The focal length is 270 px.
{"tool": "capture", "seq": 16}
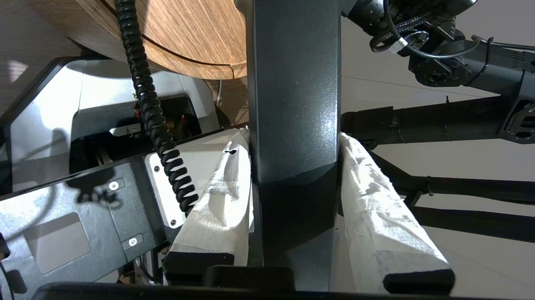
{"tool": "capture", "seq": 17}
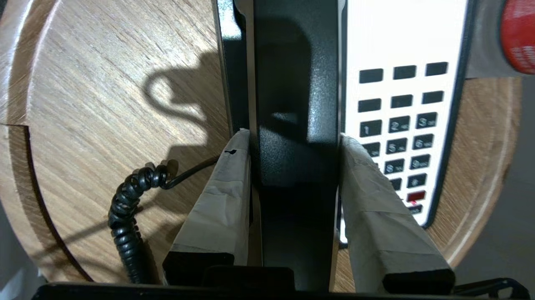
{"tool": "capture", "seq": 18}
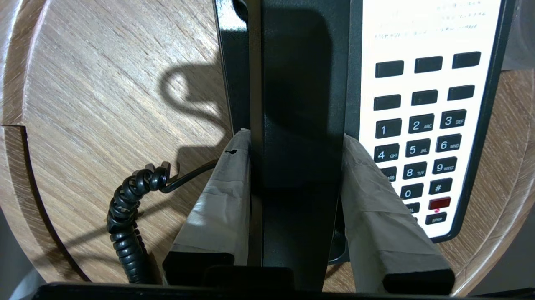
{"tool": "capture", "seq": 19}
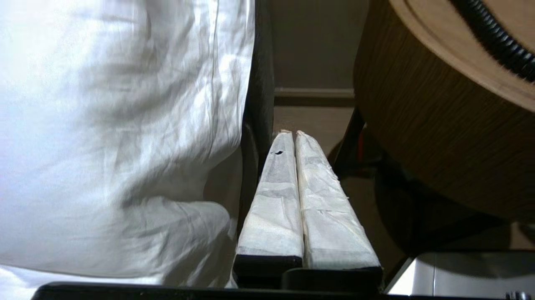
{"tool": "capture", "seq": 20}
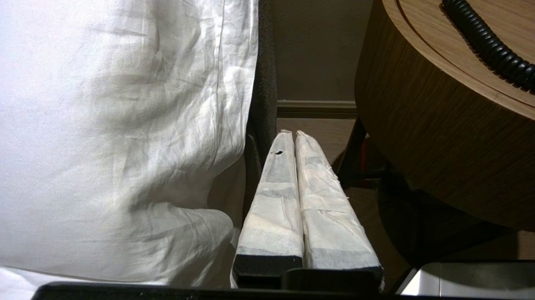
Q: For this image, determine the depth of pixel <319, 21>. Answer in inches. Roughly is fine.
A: 25 in
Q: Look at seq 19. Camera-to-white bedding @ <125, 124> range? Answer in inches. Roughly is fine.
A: 7 in
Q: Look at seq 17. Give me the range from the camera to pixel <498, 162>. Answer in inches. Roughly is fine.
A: 10 in
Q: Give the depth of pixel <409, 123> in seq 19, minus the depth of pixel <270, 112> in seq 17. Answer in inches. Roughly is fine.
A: 7 in
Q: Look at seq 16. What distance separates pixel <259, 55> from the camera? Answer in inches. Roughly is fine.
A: 4 in
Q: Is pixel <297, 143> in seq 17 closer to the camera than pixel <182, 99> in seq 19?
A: Yes
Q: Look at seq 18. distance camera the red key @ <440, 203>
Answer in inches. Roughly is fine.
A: 7 in
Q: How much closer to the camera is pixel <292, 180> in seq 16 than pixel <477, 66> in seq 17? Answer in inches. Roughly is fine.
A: 2 in
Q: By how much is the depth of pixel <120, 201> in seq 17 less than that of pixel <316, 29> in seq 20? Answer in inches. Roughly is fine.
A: 19 in
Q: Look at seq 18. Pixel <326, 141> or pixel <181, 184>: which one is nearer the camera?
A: Pixel <326, 141>
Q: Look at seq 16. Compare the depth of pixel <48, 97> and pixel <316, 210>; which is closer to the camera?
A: Pixel <316, 210>
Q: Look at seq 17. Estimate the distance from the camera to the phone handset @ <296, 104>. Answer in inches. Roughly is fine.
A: 5 in
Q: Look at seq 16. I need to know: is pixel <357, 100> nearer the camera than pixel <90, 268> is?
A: No
